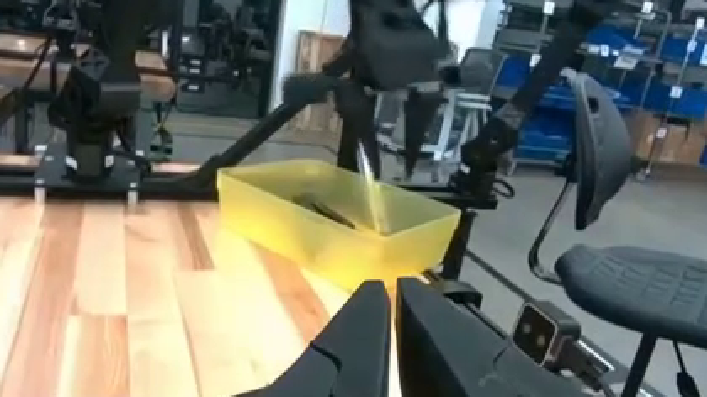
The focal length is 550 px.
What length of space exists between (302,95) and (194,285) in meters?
0.342

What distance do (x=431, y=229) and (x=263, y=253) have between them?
19.3cm

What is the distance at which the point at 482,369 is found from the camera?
6.8 cm

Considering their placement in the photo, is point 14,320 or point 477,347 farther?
point 14,320

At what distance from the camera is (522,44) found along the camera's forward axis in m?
4.887

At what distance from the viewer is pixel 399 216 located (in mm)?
726

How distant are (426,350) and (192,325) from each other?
0.414 meters

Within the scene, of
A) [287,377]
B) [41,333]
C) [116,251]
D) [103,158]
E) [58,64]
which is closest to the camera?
[287,377]

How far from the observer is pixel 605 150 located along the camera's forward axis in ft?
3.720

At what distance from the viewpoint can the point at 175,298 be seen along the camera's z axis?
0.495m

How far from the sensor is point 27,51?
1.991 meters

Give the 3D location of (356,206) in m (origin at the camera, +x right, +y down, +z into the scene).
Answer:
(0.003, 0.011, 0.769)

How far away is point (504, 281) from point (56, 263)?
2.487 meters

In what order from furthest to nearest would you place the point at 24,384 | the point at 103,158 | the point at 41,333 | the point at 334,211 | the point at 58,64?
the point at 58,64
the point at 334,211
the point at 103,158
the point at 41,333
the point at 24,384

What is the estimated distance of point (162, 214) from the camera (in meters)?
0.688

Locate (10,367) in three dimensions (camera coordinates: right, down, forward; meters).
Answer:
(-0.237, 0.117, 0.368)

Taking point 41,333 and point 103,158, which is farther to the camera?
point 103,158

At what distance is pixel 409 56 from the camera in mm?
433

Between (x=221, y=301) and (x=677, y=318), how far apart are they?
78.0 centimetres

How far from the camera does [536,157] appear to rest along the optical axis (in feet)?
16.802

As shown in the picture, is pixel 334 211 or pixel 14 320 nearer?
pixel 14 320

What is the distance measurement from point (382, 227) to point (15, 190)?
1.535 ft

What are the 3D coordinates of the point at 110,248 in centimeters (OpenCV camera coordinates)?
(-25.7, 5.3, 56.9)
